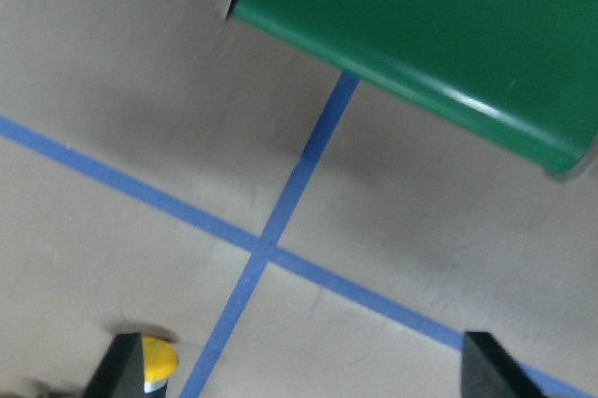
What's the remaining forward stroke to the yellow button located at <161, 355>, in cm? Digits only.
9.8
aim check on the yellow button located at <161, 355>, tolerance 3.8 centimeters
No.
